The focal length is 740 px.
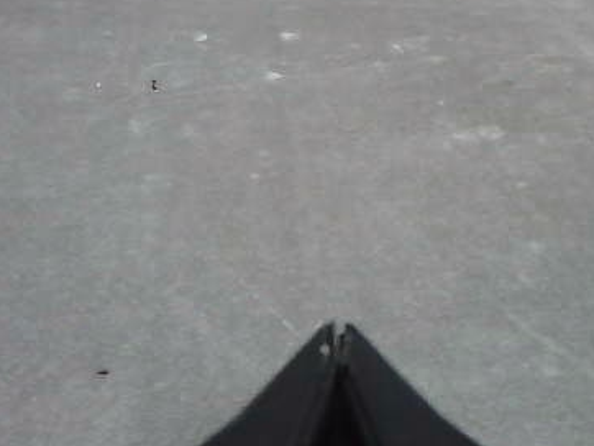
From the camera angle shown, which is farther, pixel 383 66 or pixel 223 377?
pixel 383 66

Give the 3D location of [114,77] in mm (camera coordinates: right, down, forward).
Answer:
(-116, -93, 479)

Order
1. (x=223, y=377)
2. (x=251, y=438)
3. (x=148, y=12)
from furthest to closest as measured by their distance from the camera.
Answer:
(x=148, y=12), (x=223, y=377), (x=251, y=438)

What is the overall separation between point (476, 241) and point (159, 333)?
15.0 centimetres

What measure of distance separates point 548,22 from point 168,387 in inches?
17.71

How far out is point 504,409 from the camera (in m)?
0.265

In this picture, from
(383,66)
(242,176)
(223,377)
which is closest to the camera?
(223,377)

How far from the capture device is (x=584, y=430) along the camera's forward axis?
25.8cm

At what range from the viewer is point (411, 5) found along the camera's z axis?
0.603m

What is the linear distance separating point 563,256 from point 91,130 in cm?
26.2

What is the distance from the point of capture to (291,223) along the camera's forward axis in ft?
1.164

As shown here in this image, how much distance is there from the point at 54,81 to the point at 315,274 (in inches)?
9.61

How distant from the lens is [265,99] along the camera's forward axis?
0.460 metres

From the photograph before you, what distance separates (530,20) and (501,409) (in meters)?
0.406

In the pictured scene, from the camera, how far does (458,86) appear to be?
18.99 inches

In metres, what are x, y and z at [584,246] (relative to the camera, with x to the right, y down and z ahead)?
(0.135, 0.011, 0.344)

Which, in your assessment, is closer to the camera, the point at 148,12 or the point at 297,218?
the point at 297,218

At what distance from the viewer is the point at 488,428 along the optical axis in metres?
0.259

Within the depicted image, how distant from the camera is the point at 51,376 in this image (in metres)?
0.276

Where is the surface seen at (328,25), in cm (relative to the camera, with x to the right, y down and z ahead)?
(2.4, -15.1, 56.4)

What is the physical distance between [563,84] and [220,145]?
238 mm

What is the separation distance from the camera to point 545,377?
27.7cm

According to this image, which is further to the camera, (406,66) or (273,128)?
(406,66)
